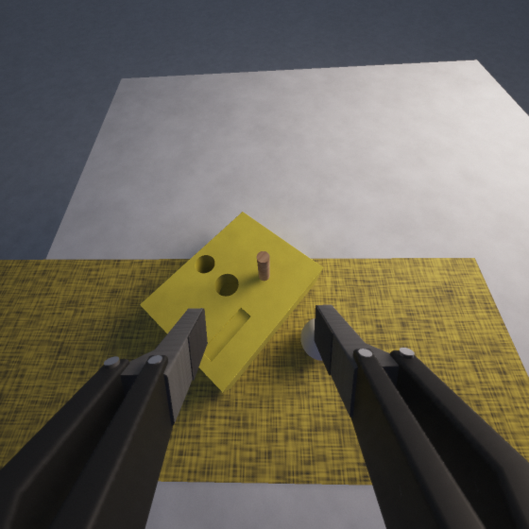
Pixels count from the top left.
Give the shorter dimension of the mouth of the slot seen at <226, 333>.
1.4 centimetres
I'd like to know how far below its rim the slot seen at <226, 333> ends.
0.3 centimetres
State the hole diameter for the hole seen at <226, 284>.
2.5 centimetres
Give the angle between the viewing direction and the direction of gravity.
26°
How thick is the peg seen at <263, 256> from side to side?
1.2 centimetres
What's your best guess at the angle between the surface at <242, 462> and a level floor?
0°
